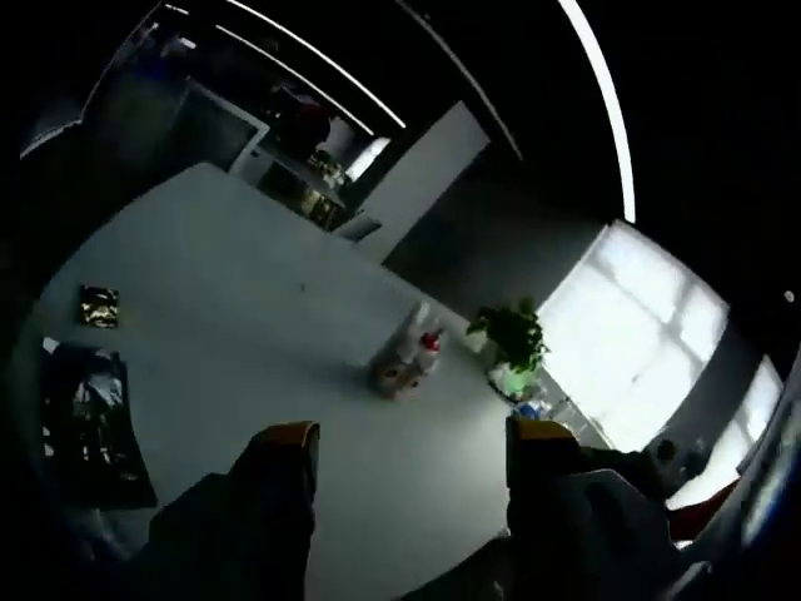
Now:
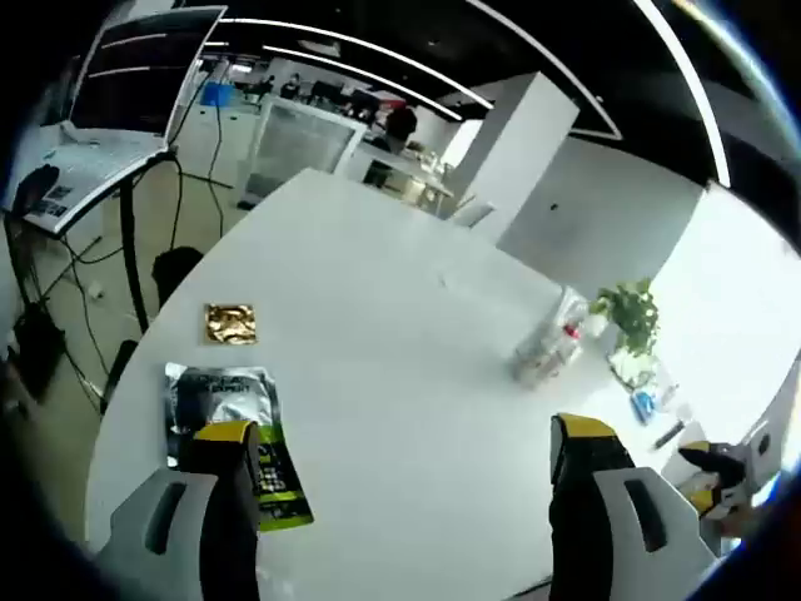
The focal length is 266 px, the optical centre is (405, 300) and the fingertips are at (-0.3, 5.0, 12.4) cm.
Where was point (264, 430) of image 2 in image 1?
[113, 410]
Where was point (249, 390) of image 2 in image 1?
[105, 370]
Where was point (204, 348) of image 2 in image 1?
[77, 327]
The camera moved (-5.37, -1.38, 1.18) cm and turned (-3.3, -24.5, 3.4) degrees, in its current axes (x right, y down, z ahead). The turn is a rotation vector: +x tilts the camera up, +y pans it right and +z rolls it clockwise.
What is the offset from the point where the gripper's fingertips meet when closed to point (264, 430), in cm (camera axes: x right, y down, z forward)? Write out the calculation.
Match in image 1: (113, 410)
Lens distortion: too large to triangulate
Estimated depth ~ 18.9 cm
Right of the camera ~ -12.3 cm
Down from the camera ~ 11.4 cm
Offset = (right, down, depth) - fingertips = (-12.3, 11.4, 18.9) - (-0.3, 5.0, 12.4) = (-12.0, 6.4, 6.5) cm
Between the fingers? no
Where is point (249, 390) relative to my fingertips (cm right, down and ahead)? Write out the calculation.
Match in image 1: (105, 370)
Lens distortion: too large to triangulate
Estimated depth ~ 21.2 cm
Right of the camera ~ -14.9 cm
Down from the camera ~ 8.5 cm
Offset = (right, down, depth) - fingertips = (-14.9, 8.5, 21.2) - (-0.3, 5.0, 12.4) = (-14.6, 3.5, 8.8) cm
Between the fingers? no
